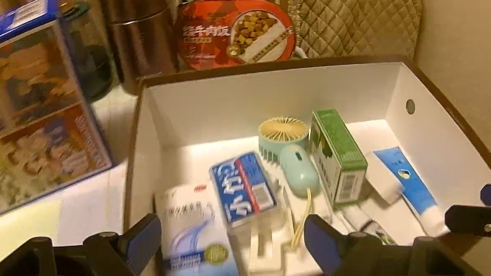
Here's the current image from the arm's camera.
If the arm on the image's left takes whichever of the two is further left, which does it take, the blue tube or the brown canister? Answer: the brown canister
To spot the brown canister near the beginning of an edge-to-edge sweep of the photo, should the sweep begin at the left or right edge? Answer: left
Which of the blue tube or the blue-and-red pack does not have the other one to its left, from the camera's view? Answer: the blue-and-red pack
